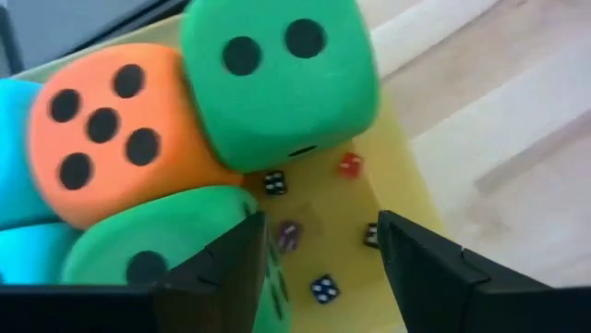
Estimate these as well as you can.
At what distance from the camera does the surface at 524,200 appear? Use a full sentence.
The surface at 524,200 is at a depth of 184 millimetres.

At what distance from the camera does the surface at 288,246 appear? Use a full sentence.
The surface at 288,246 is at a depth of 193 millimetres.

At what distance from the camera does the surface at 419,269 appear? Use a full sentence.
The surface at 419,269 is at a depth of 77 millimetres.

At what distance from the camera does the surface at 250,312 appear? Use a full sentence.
The surface at 250,312 is at a depth of 82 millimetres.

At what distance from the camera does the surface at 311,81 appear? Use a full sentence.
The surface at 311,81 is at a depth of 124 millimetres.

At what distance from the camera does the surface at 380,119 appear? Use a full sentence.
The surface at 380,119 is at a depth of 209 millimetres.

